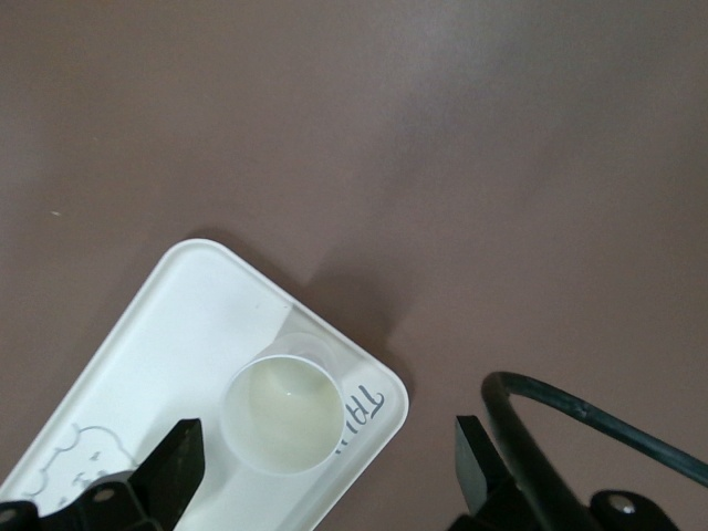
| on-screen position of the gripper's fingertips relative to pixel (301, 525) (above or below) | Above. |
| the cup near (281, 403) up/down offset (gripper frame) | The up/down offset of the cup near (281, 403) from the tool axis, in the gripper frame, is 7 centimetres down. |
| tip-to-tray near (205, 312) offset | 10 centimetres left, then 1 centimetre up, then 17 centimetres forward. |
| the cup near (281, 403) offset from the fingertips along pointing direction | 17 centimetres. |
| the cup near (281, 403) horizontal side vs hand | Left. |
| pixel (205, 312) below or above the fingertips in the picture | Above. |
